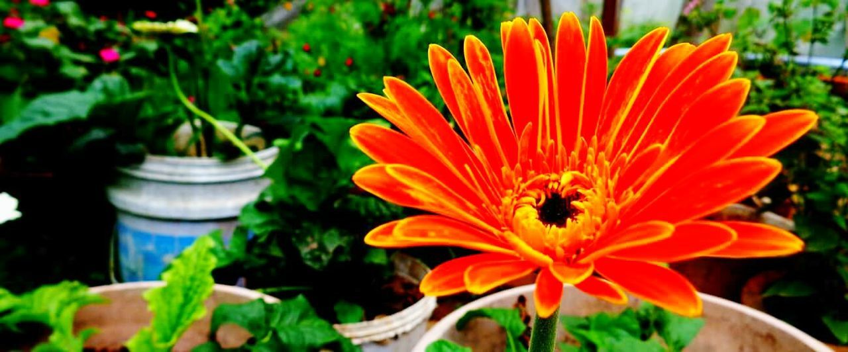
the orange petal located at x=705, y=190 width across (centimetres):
1.0
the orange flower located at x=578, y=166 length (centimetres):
10.3
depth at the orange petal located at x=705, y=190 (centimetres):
20.1
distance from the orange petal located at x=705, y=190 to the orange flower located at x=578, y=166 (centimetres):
4.1
